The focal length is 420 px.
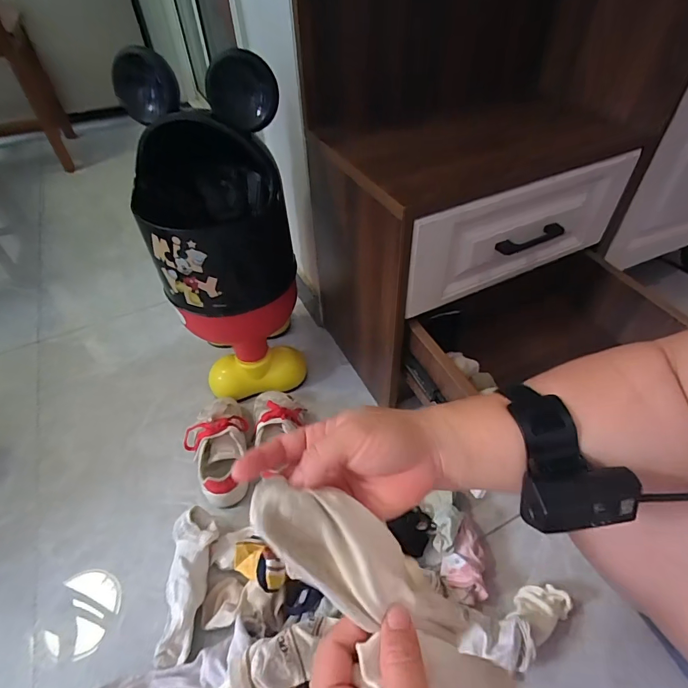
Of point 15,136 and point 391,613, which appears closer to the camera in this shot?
point 391,613

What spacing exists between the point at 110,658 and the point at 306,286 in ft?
2.449

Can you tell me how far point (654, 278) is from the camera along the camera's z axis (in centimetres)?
113.9

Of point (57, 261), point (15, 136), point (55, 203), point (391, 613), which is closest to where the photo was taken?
point (391, 613)

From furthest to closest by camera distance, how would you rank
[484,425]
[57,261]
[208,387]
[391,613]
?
[57,261] > [208,387] > [484,425] > [391,613]

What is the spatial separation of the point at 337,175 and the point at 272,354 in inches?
14.64

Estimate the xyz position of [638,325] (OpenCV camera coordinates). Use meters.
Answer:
(0.503, -0.032, 0.708)

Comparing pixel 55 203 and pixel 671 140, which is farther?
pixel 55 203

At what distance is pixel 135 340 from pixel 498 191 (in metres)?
0.843

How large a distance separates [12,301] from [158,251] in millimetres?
787

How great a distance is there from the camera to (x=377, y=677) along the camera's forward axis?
237 millimetres

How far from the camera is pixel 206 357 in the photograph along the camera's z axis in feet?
3.042

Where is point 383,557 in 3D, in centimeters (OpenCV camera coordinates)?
(2.6, 13.6, 27.2)

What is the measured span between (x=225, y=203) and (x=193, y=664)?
2.311ft

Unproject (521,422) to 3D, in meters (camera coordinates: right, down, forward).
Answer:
(0.124, 0.055, 0.293)

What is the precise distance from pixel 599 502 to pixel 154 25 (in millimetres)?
2892

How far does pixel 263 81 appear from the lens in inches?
21.49

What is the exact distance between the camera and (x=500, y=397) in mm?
313

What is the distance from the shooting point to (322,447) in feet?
0.912

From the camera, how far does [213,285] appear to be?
65.7 cm

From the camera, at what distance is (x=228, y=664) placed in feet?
1.648

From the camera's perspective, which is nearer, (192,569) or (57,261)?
(192,569)

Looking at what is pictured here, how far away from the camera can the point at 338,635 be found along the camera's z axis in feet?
0.822
